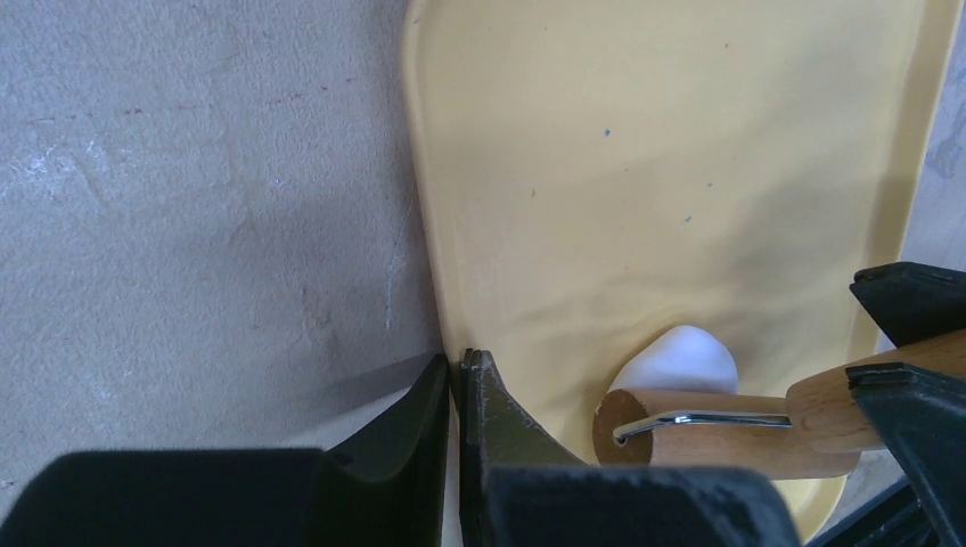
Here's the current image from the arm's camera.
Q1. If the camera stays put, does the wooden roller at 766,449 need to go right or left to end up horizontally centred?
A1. left

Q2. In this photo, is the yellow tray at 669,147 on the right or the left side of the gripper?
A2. right

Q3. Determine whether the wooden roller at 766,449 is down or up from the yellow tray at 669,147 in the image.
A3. down

